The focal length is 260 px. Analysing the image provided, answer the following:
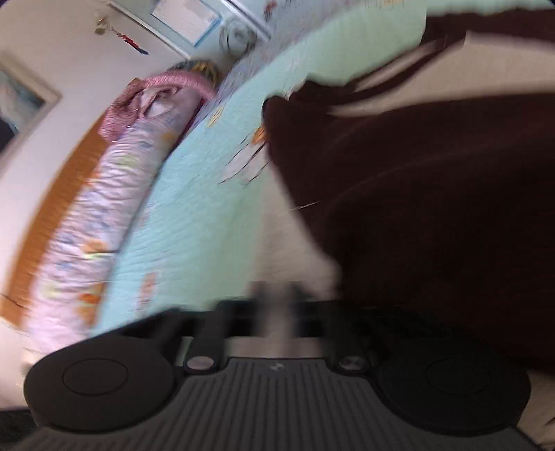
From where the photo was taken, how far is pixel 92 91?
123.8 cm

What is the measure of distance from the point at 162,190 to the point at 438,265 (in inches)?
30.39

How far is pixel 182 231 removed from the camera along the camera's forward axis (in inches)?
15.36

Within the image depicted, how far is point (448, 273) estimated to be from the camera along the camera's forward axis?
0.261 ft

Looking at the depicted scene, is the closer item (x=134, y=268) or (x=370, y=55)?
(x=370, y=55)

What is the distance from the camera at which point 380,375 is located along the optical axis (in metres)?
0.053

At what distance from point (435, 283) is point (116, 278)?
0.837 meters

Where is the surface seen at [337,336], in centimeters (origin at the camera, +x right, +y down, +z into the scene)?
(1.7, 3.2, 6.9)

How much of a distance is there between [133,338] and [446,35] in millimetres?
298

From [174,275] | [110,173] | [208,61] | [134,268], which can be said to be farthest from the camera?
[208,61]

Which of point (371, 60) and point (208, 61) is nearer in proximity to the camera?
point (371, 60)

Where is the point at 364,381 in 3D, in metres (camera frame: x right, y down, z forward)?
(0.021, 0.038, 0.053)

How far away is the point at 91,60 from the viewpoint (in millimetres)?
1227

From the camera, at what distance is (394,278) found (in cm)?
9.2

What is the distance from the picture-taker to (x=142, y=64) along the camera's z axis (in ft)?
5.059

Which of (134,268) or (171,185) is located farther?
(171,185)

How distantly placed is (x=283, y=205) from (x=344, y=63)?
0.752 ft

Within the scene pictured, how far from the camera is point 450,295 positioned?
0.250 feet

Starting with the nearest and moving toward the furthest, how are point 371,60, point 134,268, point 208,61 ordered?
1. point 371,60
2. point 134,268
3. point 208,61

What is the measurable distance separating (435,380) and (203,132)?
2.581 feet

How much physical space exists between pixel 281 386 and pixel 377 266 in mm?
64

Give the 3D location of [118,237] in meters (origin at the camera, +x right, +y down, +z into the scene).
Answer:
(-0.544, 0.036, 0.752)

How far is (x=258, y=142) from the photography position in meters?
0.339
